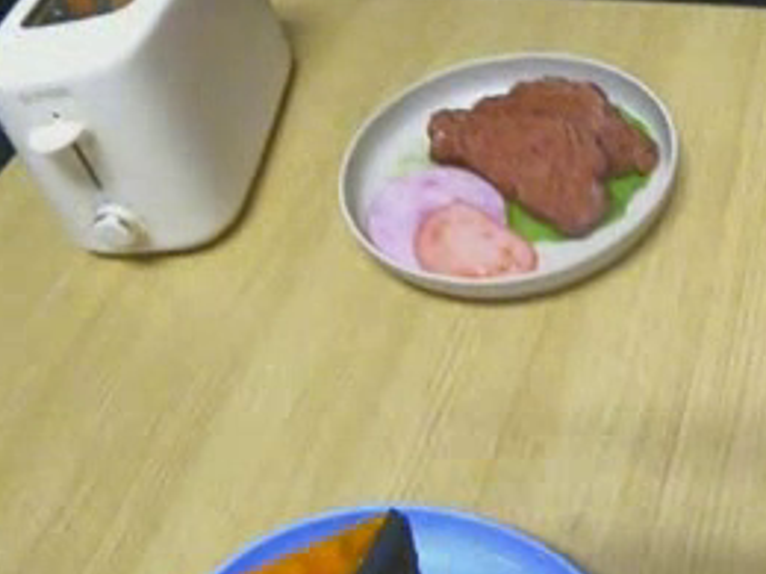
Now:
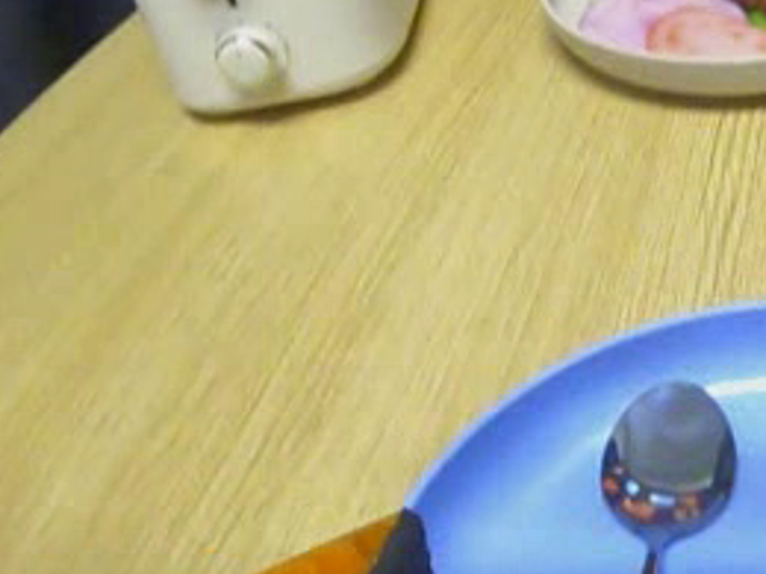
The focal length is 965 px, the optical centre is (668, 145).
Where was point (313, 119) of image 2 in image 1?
[173, 265]
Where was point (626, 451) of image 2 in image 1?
out of view
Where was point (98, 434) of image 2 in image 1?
[20, 522]
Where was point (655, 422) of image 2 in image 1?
out of view
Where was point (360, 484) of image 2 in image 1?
out of view
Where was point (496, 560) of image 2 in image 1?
out of view
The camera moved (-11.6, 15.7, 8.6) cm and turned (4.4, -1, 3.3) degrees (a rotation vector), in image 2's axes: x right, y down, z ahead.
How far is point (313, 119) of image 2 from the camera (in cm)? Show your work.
Same point in image 1: (173, 265)
Lens distortion: too large to triangulate
Depth ≈ 43.8 cm
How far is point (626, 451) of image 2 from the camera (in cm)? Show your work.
Same point in image 1: out of view, so can't triangulate
Depth ≈ 24.5 cm
